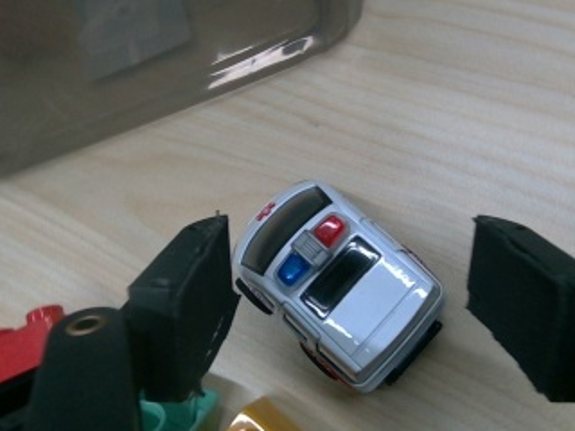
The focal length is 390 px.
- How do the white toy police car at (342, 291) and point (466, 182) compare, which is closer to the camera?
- The white toy police car at (342, 291)
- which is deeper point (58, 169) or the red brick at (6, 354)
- Point (58, 169)
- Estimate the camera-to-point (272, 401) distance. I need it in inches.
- 4.9 inches
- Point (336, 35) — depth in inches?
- 6.2 inches
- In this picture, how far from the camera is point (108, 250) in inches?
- 6.0 inches
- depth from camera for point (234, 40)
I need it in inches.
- 6.6 inches
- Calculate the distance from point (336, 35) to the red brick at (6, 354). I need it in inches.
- 6.1 inches
